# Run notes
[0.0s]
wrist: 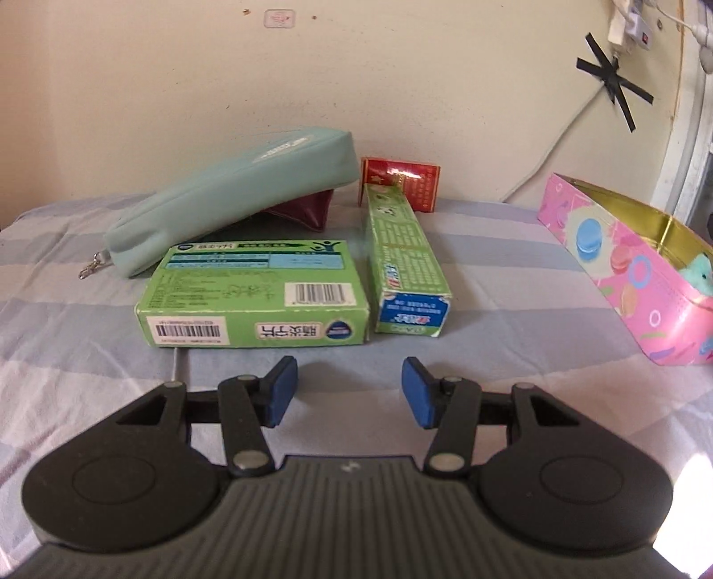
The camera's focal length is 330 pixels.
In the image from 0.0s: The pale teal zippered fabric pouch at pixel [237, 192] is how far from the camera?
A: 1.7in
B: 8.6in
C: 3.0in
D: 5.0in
B
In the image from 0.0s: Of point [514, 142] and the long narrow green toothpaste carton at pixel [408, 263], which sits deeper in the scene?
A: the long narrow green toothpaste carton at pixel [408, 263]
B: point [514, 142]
B
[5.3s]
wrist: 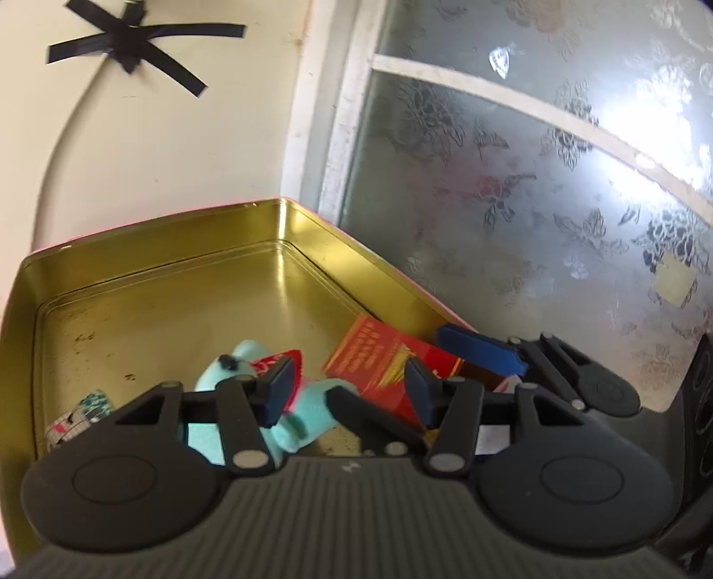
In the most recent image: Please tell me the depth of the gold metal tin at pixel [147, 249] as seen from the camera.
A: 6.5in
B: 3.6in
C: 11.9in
C
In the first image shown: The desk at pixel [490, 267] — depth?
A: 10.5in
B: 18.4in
A
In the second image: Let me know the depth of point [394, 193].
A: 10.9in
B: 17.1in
B
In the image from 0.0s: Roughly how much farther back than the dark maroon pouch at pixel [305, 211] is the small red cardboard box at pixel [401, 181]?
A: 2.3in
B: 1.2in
A
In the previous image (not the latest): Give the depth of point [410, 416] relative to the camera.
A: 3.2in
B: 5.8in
B
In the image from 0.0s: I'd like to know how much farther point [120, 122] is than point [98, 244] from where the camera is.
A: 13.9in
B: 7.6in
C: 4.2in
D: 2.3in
D
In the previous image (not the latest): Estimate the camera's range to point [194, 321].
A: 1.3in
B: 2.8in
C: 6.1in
C
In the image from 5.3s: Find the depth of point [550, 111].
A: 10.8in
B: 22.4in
A
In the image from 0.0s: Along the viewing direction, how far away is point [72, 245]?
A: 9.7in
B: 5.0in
A
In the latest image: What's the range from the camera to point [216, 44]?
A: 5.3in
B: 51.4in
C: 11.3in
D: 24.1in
C
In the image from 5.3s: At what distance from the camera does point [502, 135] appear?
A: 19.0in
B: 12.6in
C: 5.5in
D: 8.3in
B
